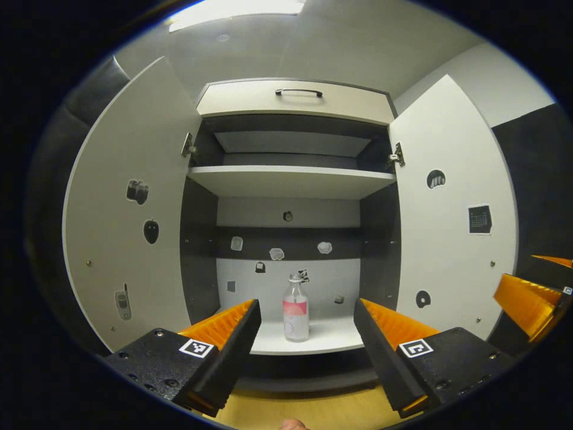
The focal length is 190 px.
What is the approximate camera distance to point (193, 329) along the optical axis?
0.09m

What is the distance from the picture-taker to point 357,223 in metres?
0.62

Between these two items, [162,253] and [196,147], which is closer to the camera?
[162,253]

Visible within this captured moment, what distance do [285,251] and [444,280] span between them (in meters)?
0.47

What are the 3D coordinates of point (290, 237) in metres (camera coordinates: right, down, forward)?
(0.012, 0.082, 0.614)

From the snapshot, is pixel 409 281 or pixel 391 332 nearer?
pixel 391 332

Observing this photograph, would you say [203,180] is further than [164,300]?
Yes

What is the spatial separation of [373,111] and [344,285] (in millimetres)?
603

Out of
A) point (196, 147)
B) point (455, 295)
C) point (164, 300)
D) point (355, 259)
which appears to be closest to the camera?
point (455, 295)

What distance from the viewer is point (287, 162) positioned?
64.4cm

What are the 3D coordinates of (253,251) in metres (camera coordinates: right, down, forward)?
(-0.110, 0.133, 0.610)

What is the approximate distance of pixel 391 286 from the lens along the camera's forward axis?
38.0 cm

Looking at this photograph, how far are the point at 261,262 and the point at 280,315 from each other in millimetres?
214

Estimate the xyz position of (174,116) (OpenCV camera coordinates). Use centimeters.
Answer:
(-21.1, -20.2, 26.0)

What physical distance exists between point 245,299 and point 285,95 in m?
0.69

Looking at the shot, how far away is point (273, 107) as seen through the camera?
371mm

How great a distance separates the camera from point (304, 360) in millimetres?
442

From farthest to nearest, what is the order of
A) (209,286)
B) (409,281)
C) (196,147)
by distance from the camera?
(209,286)
(196,147)
(409,281)

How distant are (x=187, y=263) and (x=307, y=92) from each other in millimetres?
534

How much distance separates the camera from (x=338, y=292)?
580mm

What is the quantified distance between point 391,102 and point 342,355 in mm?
890

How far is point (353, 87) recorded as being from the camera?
38.3 centimetres

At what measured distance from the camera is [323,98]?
1.231 feet
